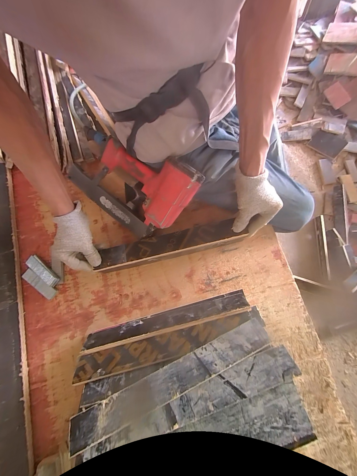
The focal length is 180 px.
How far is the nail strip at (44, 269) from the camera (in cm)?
45.3
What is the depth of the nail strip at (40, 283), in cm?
45.2
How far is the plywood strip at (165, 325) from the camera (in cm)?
39.7
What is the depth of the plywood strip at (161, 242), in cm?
42.7
